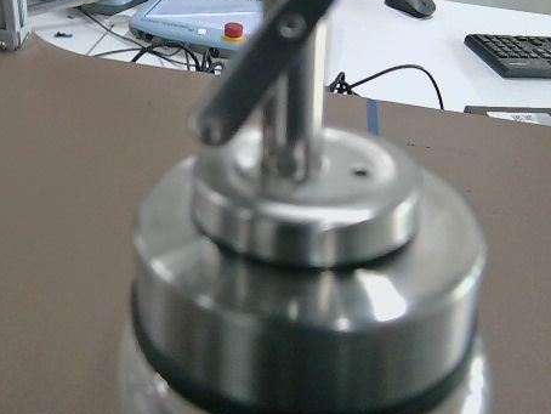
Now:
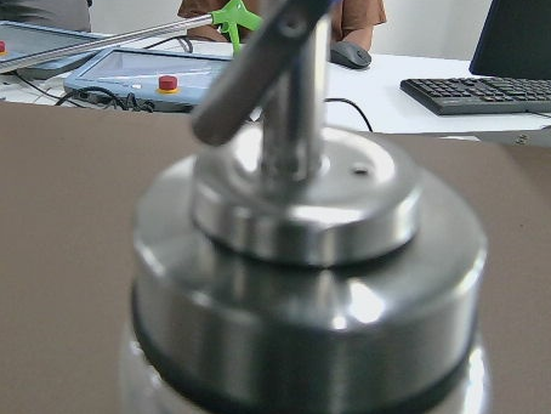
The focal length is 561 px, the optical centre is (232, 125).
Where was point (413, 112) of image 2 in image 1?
[478, 72]
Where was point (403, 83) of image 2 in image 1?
[468, 38]
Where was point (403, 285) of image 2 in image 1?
moved
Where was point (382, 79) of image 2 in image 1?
[446, 32]
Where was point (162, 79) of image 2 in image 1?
[227, 26]
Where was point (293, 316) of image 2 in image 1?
moved
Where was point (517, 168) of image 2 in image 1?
out of view
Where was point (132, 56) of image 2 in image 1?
out of view
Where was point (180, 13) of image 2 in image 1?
out of view
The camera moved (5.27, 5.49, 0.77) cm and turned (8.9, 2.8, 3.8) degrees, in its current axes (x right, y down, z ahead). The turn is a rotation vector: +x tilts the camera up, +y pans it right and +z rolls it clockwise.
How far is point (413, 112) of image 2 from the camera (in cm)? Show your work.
Match in image 1: (478, 72)
Lens distortion: small
Corrected for the turn = (478, 72) rotated by (-8.9, -2.8, -3.8) degrees = (444, 145)
Shift in y = 145 - 112 = 33 px
Pixels from centre = 145 - 125 = 20 px
Depth = (focal length * move down - pixels from centre * move ahead) / shift = (561 * 5.49 - 20 * 0.77) / 33 = (3079.89 - 15.4) / 33 = 3064.49 / 33 = 92.9 cm
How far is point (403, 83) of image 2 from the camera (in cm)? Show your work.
Match in image 1: (468, 38)
Lens distortion: small
Corrected for the turn = (468, 38) rotated by (-8.9, -2.8, -3.8) degrees = (430, 113)
Shift in y = 113 - 83 = 30 px
Pixels from centre = 113 - 125 = -12 px
Depth = (focal length * move down - pixels from centre * move ahead) / shift = (561 * 5.49 - (-12) * 0.77) / 30 = (3079.89 - (-9.24)) / 30 = 3089.13 / 30 = 103.0 cm
